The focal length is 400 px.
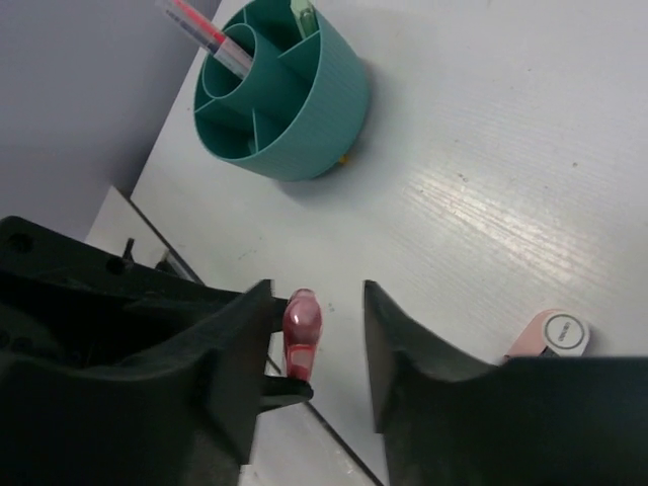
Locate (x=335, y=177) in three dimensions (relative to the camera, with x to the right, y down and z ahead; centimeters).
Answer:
(0.3, -6.0, 38.4)

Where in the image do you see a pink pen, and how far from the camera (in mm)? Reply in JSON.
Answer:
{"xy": [204, 28], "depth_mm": 311}

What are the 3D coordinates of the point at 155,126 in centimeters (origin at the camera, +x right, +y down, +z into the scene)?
(-27.3, -17.5, 60.7)

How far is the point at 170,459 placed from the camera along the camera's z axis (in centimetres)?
6.3

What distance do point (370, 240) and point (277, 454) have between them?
218mm

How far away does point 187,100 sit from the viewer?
21.45 inches

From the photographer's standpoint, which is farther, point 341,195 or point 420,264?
point 341,195

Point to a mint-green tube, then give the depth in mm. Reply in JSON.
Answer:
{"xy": [302, 16], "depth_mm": 297}

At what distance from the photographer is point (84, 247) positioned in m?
0.153

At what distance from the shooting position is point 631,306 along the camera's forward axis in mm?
242

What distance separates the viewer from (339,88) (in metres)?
0.312

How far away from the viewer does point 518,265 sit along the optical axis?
0.282 m

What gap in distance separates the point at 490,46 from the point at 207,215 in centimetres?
35.0

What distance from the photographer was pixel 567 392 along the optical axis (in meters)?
0.032

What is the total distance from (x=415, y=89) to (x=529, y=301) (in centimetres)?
20.1

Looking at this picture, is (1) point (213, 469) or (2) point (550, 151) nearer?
(1) point (213, 469)

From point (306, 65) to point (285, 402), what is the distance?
0.265m

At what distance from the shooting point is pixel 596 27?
0.906 ft

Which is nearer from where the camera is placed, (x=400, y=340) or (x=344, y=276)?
(x=400, y=340)
